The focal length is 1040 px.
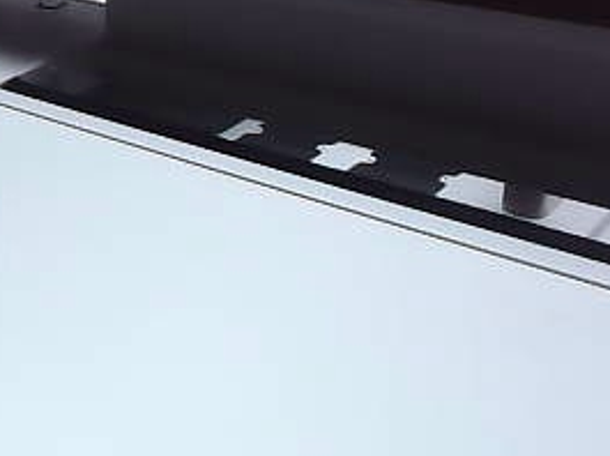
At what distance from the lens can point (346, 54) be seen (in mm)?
547

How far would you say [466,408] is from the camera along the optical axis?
333 millimetres

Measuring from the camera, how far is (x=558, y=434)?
32.2cm

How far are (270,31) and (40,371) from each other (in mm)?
275

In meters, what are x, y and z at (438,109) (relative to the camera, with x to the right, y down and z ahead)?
(0.064, -0.056, 0.525)

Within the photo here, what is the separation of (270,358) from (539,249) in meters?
0.12

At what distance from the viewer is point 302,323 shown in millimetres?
377

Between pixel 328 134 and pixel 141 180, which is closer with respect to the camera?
pixel 141 180

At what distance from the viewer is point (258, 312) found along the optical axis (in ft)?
1.26

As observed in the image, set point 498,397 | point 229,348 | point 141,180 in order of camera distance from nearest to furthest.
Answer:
point 498,397 → point 229,348 → point 141,180

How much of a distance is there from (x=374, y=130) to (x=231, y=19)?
0.379 feet

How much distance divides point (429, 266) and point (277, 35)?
0.668ft

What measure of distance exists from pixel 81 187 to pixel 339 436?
0.21 m

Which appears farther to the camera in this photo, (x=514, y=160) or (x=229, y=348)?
(x=514, y=160)

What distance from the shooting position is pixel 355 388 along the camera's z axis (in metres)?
0.34

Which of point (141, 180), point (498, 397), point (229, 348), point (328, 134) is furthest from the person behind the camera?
point (328, 134)

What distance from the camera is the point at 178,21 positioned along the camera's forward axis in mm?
603

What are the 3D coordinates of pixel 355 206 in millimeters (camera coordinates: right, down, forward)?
(21, -9, 454)

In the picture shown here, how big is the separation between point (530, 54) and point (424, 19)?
0.05m

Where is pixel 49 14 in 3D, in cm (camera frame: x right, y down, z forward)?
(-17.0, -14.1, 70.4)

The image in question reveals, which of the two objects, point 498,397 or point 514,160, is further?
point 514,160

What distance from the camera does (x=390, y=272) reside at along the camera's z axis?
0.41 metres

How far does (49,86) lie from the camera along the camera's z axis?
0.58 m
